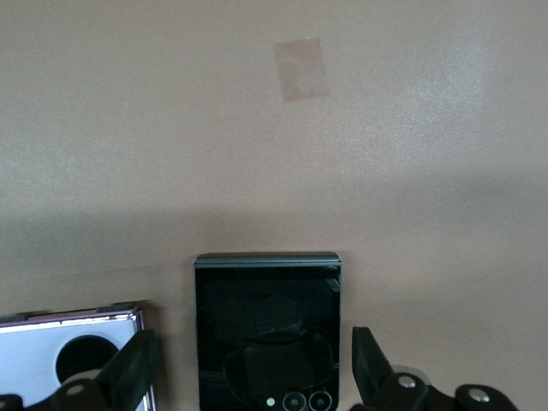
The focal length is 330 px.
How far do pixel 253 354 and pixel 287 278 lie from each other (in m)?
0.042

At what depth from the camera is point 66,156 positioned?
0.165m

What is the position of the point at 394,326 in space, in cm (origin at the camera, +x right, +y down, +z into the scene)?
(6.4, 6.4, 17.9)

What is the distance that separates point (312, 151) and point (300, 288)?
0.068m

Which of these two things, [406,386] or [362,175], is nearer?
[406,386]

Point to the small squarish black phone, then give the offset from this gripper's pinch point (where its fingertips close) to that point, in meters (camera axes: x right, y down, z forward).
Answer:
(268,330), offset (0.006, -0.003, -0.001)

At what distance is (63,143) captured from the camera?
0.538ft

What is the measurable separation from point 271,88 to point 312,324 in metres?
0.120

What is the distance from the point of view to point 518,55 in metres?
0.171

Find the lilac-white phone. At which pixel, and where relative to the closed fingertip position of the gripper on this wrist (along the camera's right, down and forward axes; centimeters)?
[68,355], offset (-9.0, 0.8, -0.6)

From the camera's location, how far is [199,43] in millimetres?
163

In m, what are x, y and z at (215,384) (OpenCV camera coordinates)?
(-0.031, 0.088, 0.165)

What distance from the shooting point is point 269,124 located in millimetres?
168

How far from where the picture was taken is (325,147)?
0.170m

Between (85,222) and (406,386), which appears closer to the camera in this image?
(406,386)

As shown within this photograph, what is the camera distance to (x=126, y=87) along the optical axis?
0.536 feet

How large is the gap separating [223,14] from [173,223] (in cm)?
10.7

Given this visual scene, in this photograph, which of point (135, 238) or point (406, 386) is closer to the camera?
point (406, 386)

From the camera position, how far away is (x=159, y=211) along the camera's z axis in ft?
0.554
